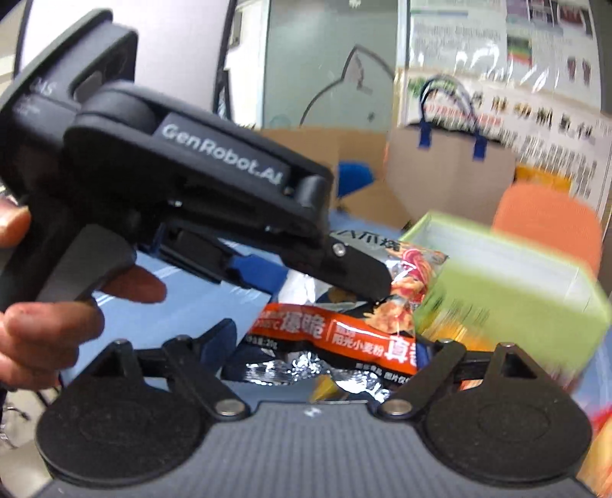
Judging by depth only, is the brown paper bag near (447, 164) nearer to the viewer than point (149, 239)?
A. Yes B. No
B

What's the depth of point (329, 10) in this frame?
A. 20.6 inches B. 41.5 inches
B

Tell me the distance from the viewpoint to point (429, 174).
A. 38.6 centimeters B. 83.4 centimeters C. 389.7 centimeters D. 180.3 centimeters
B

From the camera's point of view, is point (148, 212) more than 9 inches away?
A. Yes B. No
B

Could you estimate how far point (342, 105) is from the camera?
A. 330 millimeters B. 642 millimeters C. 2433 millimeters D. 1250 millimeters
D

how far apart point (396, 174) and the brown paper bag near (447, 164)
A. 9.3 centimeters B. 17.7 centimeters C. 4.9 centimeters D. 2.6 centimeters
B

